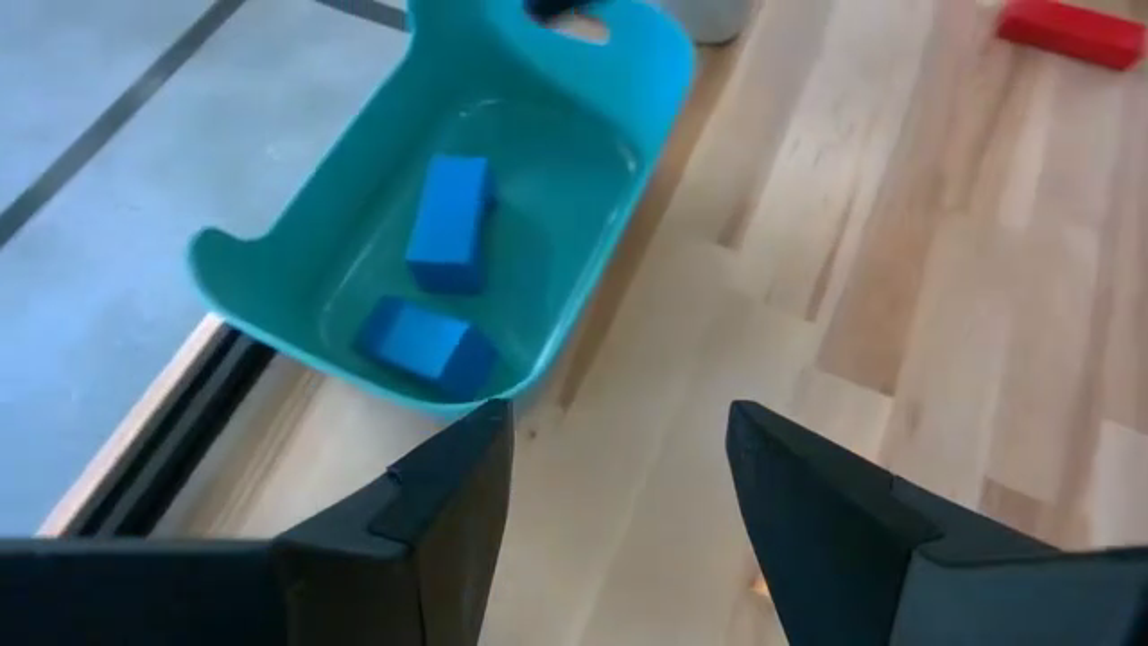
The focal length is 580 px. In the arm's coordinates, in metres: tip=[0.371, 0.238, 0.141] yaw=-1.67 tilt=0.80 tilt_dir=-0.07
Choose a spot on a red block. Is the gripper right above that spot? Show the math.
Red block: at (1078, 33)
Spot straight below the gripper: (615, 529)
Gap right in the image ≈ 0.277 m
Gap up in the image ≈ 0.273 m
Image right, in the arm's axes = (cos(yaw), sin(yaw)) = (cos(-1.67), sin(-1.67)) = (-0.099, -0.995)
Image up, in the arm's axes = (-sin(yaw), cos(yaw)) = (0.995, -0.099)
Move = gap right * image right + gap up * image up = 0.277 * (-0.099, -0.995) + 0.273 * (0.995, -0.099) = (0.244, -0.303) m
New position = tip + move = (0.371, 0.238) + (0.244, -0.303) = (0.615, -0.065) m
Length of the move = sqrt(0.244^2 + (-0.303)^2) = 0.389 m
Lined up (within 0.02 m)? 0.389 >= 0.02, so no
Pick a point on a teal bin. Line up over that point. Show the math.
Teal bin: at (535, 99)
Spot straight below the gripper: (615, 529)
Gap right in the image ≈ -0.039 m
Gap up in the image ≈ 0.225 m
Image right, in the arm's axes = (cos(yaw), sin(yaw)) = (cos(-1.67), sin(-1.67)) = (-0.099, -0.995)
Image up, in the arm's axes = (-sin(yaw), cos(yaw)) = (0.995, -0.099)
Move = gap right * image right + gap up * image up = -0.039 * (-0.099, -0.995) + 0.225 * (0.995, -0.099) = (0.228, 0.017) m
New position = tip + move = (0.371, 0.238) + (0.228, 0.017) = (0.599, 0.255) m
Length of the move = sqrt(0.228^2 + 0.017^2) = 0.229 m
Lined up before moving (within 0.02 m)? 0.229 >= 0.02, so no
